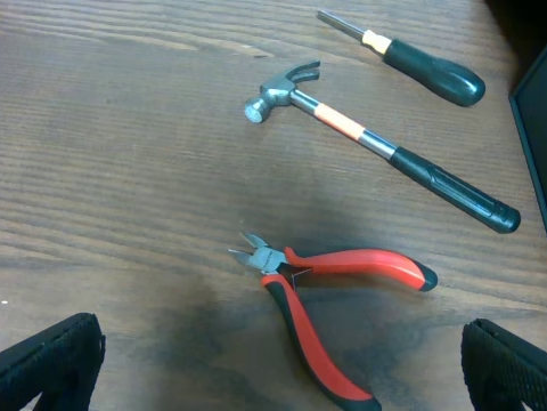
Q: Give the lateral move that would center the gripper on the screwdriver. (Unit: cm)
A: right: 11.3
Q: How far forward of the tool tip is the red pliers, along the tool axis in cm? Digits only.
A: 9.1
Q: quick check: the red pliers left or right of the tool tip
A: right
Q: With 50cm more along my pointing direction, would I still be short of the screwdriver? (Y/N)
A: N.
